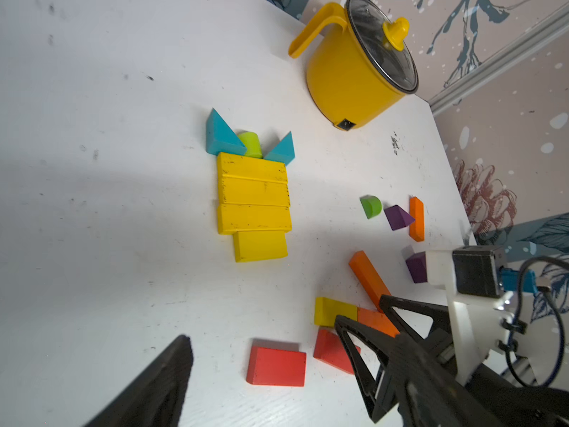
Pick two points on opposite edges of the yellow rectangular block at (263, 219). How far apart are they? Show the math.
Actual size ≈ 9.1 cm
Opposite edges: (217, 219), (291, 219)
Size in the image = 291 - 217 = 74 px
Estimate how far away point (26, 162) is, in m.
0.193
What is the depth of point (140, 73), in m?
0.271
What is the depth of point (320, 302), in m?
0.300
